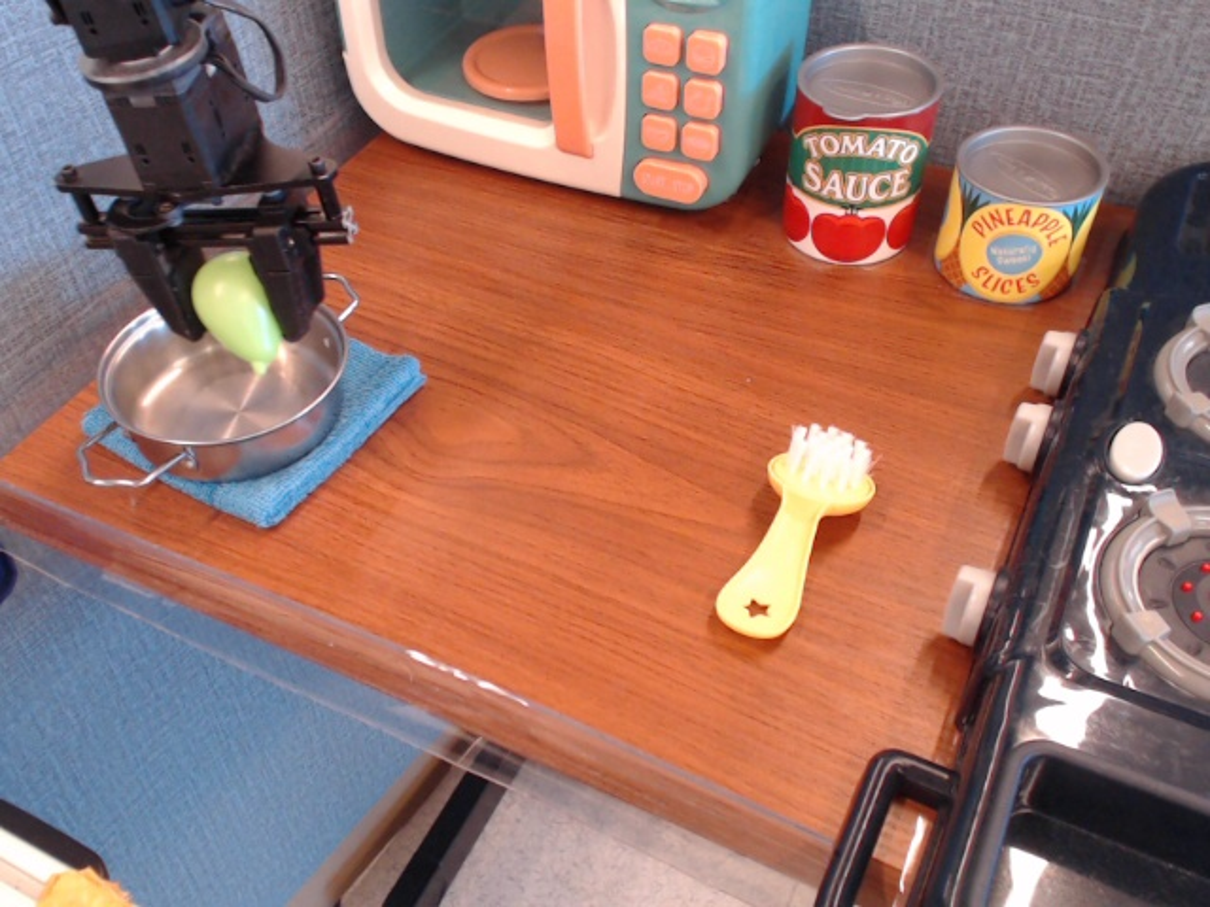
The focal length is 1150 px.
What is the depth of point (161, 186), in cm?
38.8
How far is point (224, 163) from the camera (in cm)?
38.8
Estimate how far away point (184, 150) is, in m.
0.377
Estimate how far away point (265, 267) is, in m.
0.405
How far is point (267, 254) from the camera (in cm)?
40.0
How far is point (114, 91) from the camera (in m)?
0.354
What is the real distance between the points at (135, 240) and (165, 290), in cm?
2.2
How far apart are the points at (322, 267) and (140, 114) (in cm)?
8.6
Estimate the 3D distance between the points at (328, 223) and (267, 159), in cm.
3.0
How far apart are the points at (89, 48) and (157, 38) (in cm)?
2.1
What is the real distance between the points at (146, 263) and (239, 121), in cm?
6.1
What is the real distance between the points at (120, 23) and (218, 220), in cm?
7.7
